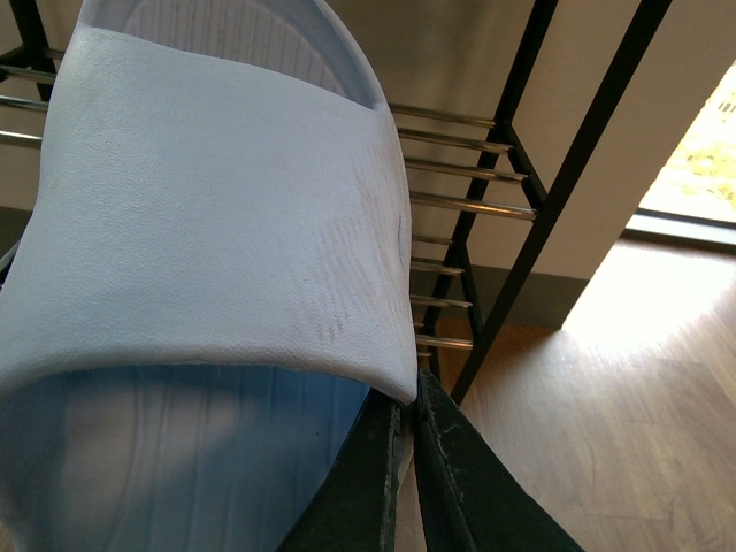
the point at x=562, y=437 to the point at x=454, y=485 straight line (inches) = 26
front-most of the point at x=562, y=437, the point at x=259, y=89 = point at x=259, y=89
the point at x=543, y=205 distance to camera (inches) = 15
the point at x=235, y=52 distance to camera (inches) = 5
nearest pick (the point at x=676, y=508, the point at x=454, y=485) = point at x=454, y=485
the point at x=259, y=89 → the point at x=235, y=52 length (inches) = 1
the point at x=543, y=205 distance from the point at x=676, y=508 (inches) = 19
